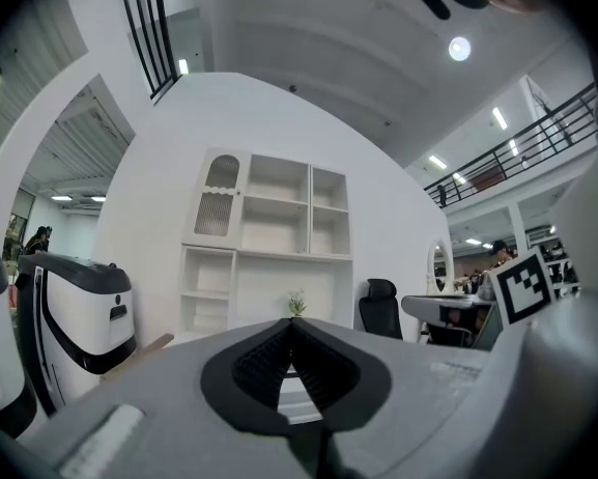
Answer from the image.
please estimate depth for the spot at <235, 128>
A rough figure will do.
Roughly 122 centimeters.
Estimate the distance between the camera and the spot at <314, 286>. A rough figure will do.
Roughly 111 centimeters.
What's the spatial distance between the spot at <235, 128> and the spot at <215, 144>? A rough figure will do.
Roughly 28 centimeters.
Tell me how far into the scene the spot at <273, 254> sits, measured from the camera. A rough figure will do.
Roughly 87 centimeters.
What's the z-distance of the spot at <198, 121> from the camera? A rough figure will do.
Roughly 114 centimeters.
i need the depth for the spot at <415, 272>
A rough figure will do.
Roughly 143 centimeters.
